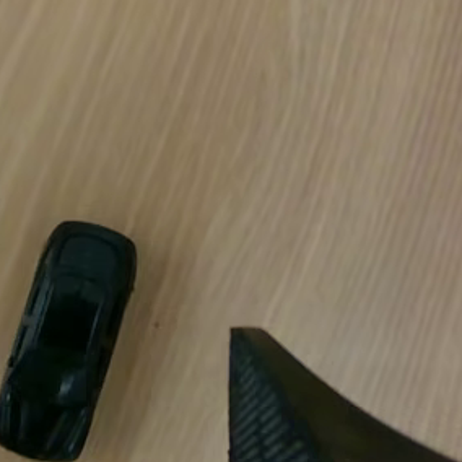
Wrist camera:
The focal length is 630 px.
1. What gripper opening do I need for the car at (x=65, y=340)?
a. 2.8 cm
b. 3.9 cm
a. 2.8 cm
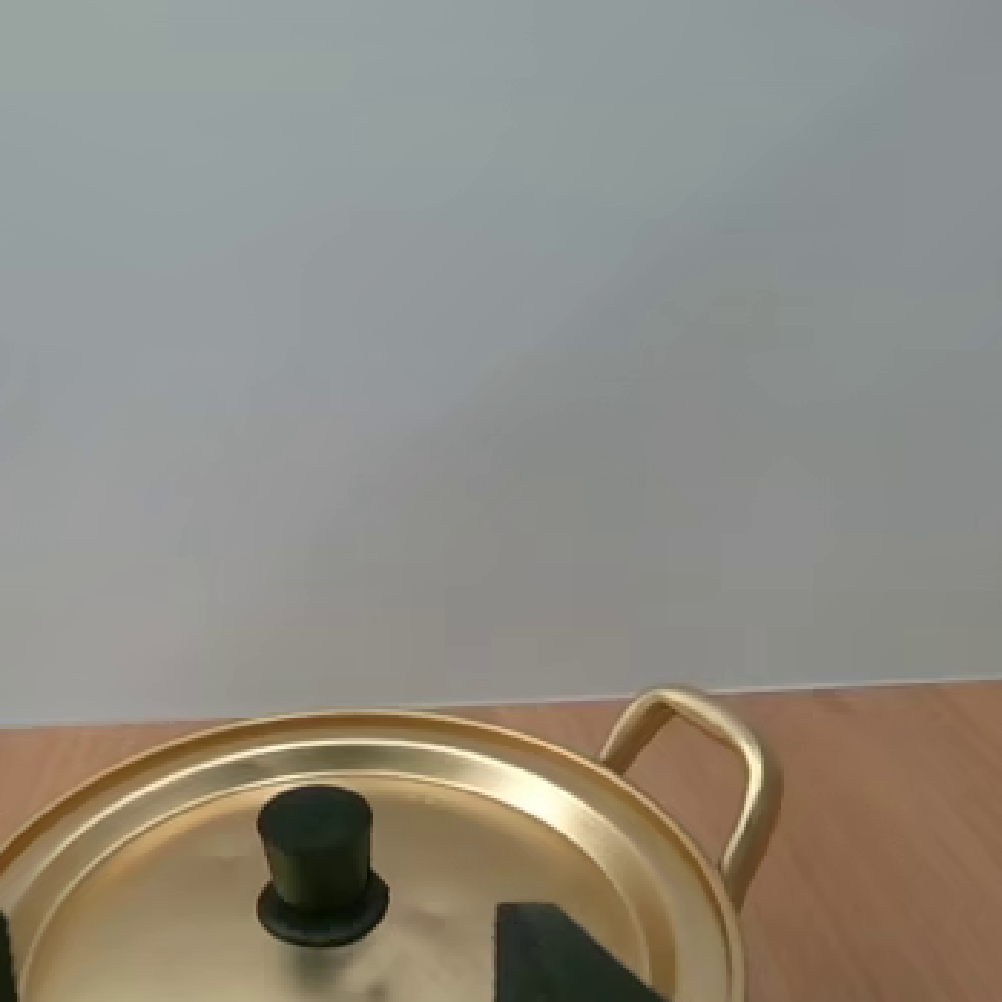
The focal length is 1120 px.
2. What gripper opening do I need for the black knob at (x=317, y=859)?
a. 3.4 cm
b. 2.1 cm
b. 2.1 cm
